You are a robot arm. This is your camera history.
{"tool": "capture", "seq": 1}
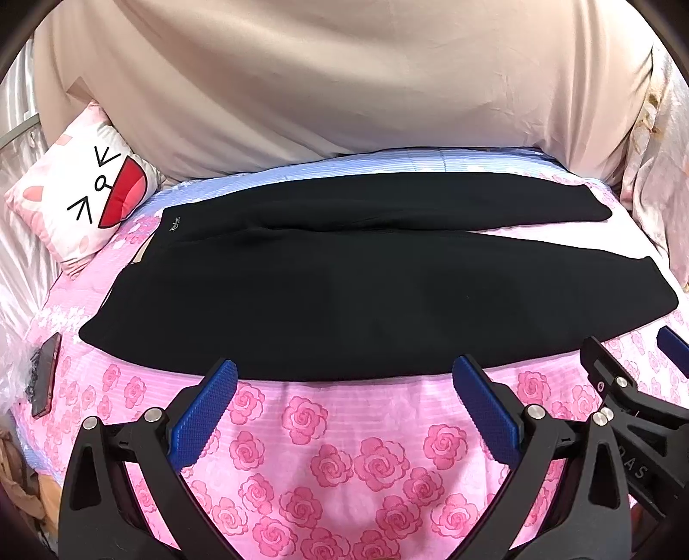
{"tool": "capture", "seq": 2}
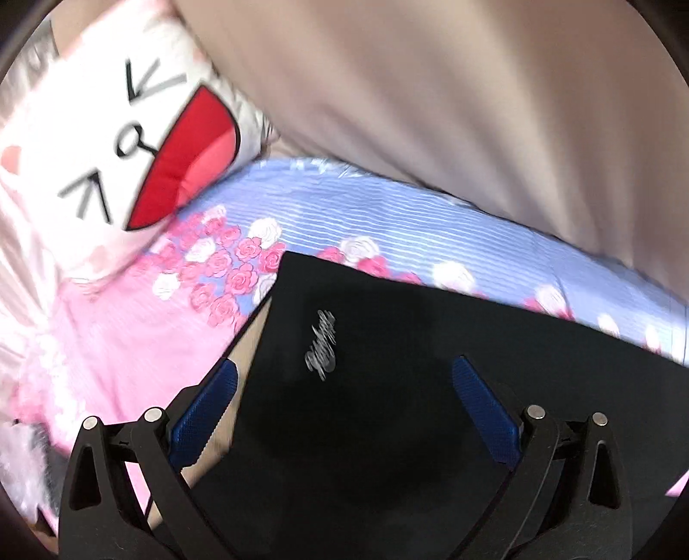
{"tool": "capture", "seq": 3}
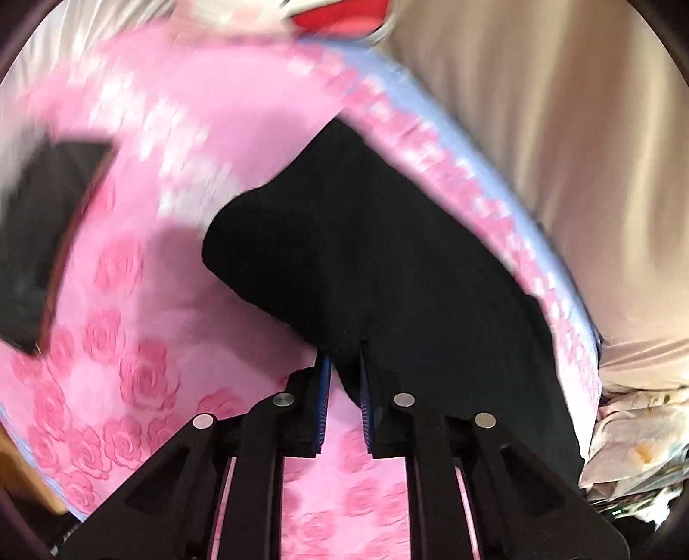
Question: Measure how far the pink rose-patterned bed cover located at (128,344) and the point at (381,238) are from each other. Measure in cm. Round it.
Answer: About 17 cm

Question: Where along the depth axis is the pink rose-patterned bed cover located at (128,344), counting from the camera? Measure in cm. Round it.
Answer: About 11 cm

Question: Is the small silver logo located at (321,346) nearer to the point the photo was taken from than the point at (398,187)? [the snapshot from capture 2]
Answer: Yes

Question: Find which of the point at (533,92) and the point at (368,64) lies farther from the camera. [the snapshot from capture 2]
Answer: The point at (368,64)

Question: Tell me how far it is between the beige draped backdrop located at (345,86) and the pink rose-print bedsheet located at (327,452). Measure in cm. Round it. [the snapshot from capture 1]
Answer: About 47 cm

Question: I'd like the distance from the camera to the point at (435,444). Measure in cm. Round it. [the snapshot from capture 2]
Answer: About 14 cm

